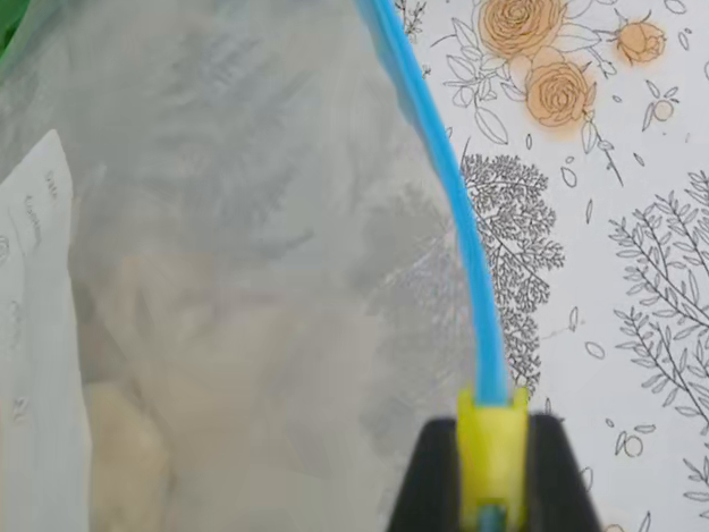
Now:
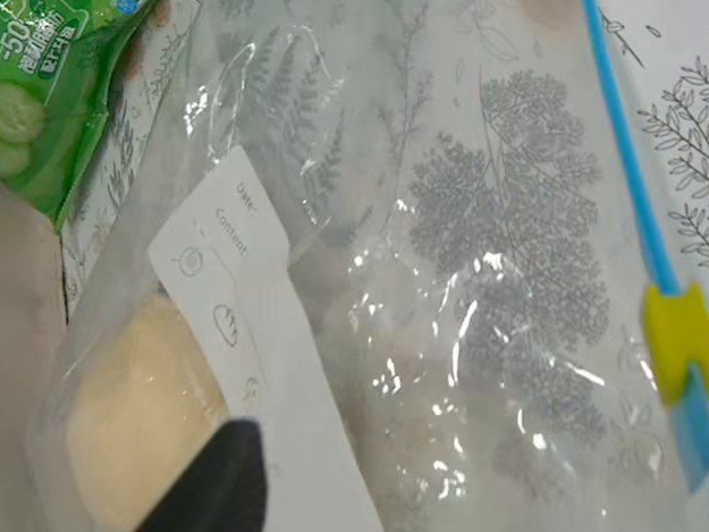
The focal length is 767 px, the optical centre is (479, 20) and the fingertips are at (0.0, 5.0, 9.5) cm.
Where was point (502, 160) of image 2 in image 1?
[468, 226]
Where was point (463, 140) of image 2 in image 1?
[433, 197]
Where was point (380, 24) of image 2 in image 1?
[375, 71]
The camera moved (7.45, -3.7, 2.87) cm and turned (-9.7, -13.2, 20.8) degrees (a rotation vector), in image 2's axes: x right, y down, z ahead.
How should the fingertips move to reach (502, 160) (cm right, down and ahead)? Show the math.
Match in image 1: (468, 226)
Lens distortion: small
With the camera's turn undone = (468, 226) rotated by (9.7, 13.2, -20.8) degrees = (693, 57)
Shift in x = 693 − 502 = 191 px
Pixels from centre = 693 − 479 = 214 px
Depth = (focal length × move right − pixels from centre × move ahead) / shift = (767 × 7.45 − 214 × 2.87) / 191 = (5714.15 − 614.18) / 191 = 5099.97 / 191 = 26.7 cm
Right of the camera ≈ 0.8 cm
Down from the camera ≈ 4.6 cm
From the fingertips = (right, down, depth) − fingertips = (0.8, 4.6, 26.7) − (0.0, 5.0, 9.5) = (0.8, -0.4, 17.2) cm
Between the fingers? no
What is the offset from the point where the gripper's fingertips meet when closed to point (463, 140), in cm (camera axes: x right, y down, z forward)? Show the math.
Match in image 1: (433, 197)
Lens distortion: small
With the camera's turn undone = (433, 197) rotated by (9.7, 13.2, -20.8) degrees = (649, 41)
Shift in x = 649 − 463 = 186 px
Pixels from centre = 649 − 479 = 170 px
Depth = (focal length × move right − pixels from centre × move ahead) / shift = (767 × 7.45 − 170 × 2.87) / 186 = (5714.15 − 487.9) / 186 = 5226.25 / 186 = 28.1 cm
Right of the camera ≈ -0.6 cm
Down from the camera ≈ 4.1 cm
From the fingertips = (right, down, depth) − fingertips = (-0.6, 4.1, 28.1) − (0.0, 5.0, 9.5) = (-0.6, -0.9, 18.6) cm
Between the fingers? no
